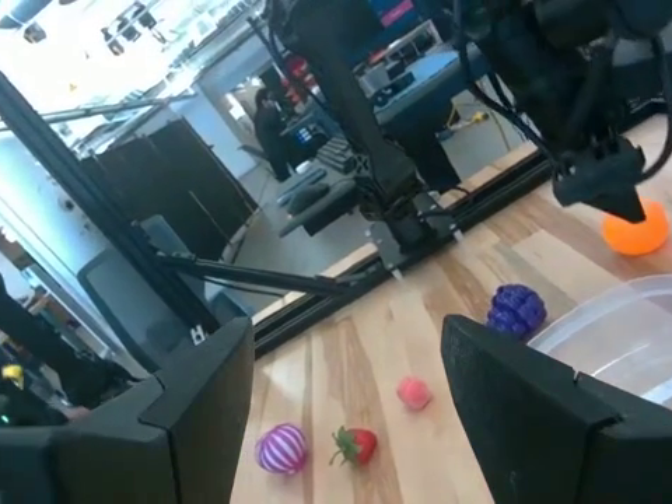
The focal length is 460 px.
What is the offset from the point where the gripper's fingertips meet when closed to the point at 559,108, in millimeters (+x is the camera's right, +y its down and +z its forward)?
(172, -132, 261)

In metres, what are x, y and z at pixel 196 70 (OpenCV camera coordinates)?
(-1.379, -1.786, 4.389)

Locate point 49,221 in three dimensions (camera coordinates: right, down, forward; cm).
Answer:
(-237.1, -24.9, 358.5)

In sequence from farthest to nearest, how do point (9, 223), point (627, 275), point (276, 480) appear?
point (9, 223) → point (276, 480) → point (627, 275)

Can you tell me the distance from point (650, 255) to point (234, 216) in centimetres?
458.2

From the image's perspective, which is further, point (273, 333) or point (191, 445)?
point (273, 333)

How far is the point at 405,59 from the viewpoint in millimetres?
1280

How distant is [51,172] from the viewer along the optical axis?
620 millimetres

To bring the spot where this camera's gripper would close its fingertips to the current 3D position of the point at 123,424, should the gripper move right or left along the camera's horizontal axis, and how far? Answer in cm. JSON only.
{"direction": "left", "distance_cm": 3.0}

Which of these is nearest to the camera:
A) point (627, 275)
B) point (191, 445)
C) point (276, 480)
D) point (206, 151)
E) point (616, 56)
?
point (191, 445)

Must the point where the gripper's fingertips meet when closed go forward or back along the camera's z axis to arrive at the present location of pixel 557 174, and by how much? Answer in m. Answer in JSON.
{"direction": "forward", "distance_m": 0.265}

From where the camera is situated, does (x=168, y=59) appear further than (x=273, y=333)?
Yes

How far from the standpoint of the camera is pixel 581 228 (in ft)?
1.78

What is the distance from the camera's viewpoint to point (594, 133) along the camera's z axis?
37.5cm

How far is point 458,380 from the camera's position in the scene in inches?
3.84

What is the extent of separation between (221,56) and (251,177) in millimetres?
1231

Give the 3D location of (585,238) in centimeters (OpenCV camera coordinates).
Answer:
(27.7, -1.5, 52.4)

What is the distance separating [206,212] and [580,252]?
4.38 metres

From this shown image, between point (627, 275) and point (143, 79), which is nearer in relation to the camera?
point (627, 275)

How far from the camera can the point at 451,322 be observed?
103 millimetres

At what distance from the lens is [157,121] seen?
444.4cm

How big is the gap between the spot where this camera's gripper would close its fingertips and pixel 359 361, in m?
0.49

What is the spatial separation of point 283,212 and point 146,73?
3.79m

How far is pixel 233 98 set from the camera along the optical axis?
4.59 m

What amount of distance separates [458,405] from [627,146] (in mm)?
316

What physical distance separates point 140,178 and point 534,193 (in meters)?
4.15

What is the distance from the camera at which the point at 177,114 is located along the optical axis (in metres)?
4.52
